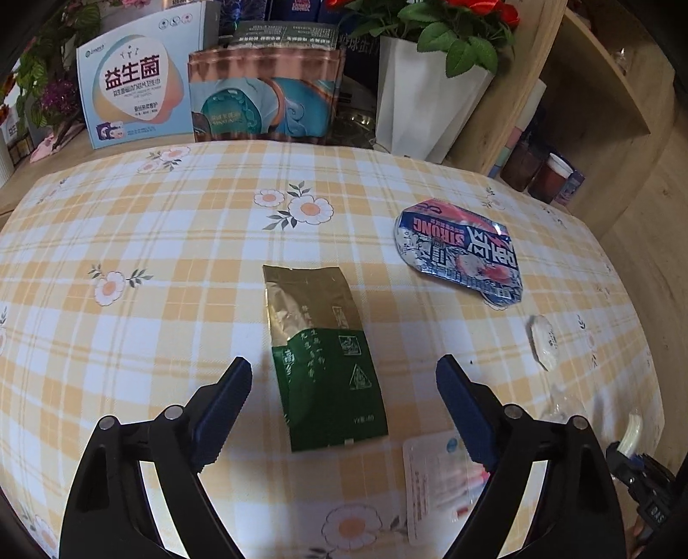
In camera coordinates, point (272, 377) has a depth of 5 in.
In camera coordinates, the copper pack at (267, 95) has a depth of 10 in.
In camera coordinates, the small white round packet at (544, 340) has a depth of 7 in.
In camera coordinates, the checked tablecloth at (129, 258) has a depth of 6 in.
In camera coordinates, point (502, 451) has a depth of 2 in.
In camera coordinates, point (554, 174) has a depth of 15 in.
